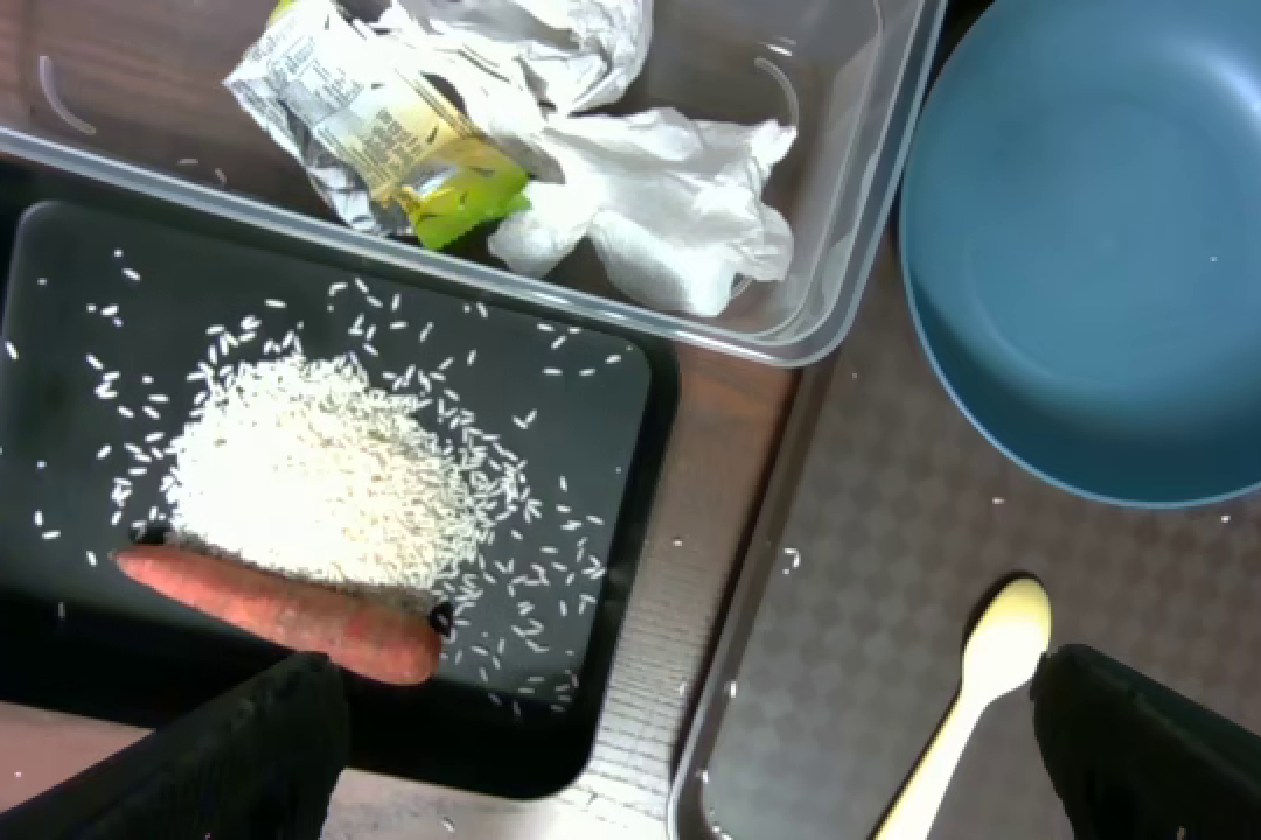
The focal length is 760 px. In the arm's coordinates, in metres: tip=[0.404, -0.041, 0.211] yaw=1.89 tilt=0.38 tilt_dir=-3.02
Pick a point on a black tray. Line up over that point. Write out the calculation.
Black tray: at (115, 656)
Spot straight below the gripper: (640, 460)
Offset right in the image ≈ -0.213 m
Offset up in the image ≈ -0.081 m
Image right, in the arm's axes = (cos(yaw), sin(yaw)) = (cos(1.89), sin(1.89)) = (-0.314, 0.949)
Image up, in the arm's axes = (-sin(yaw), cos(yaw)) = (-0.949, -0.314)
Move = offset right * image right + offset up * image up = -0.213 * (-0.314, 0.949) + (-0.081) * (-0.949, -0.314) = (0.144, -0.177) m
New position = tip + move = (0.404, -0.041) + (0.144, -0.177) = (0.548, -0.218) m
Length of the move = sqrt(0.144^2 + (-0.177)^2) = 0.228 m
Lined up already (within 0.02 m)? 0.228 >= 0.02, so no
